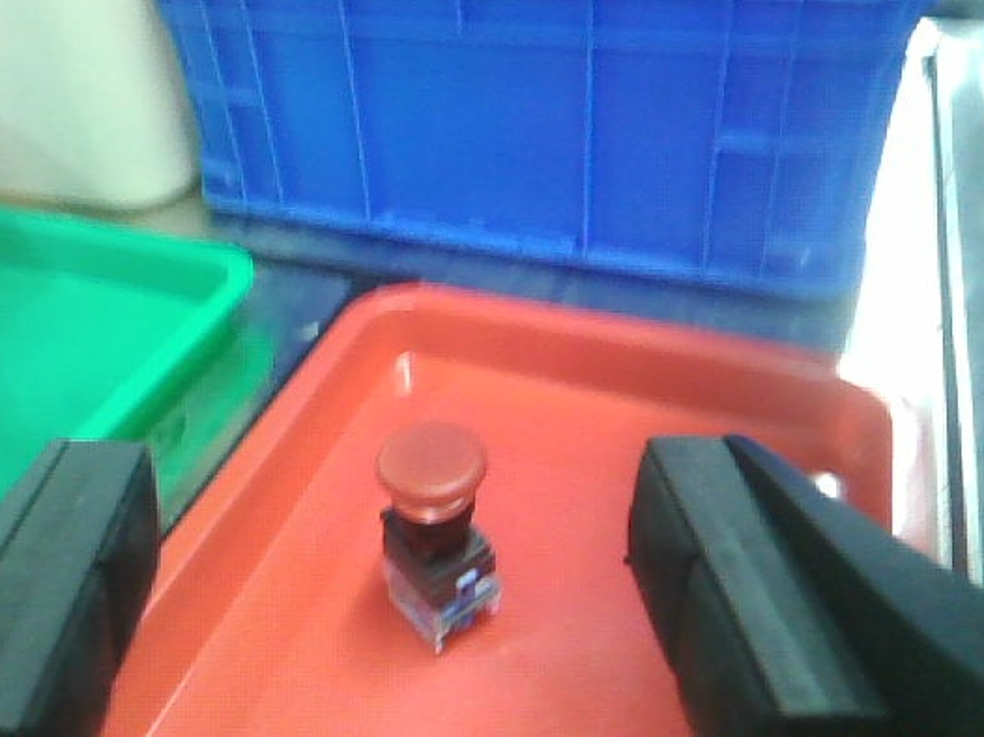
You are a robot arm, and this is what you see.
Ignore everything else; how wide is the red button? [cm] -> 3.5 cm
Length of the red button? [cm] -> 7.8 cm
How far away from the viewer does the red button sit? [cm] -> 31.4 cm
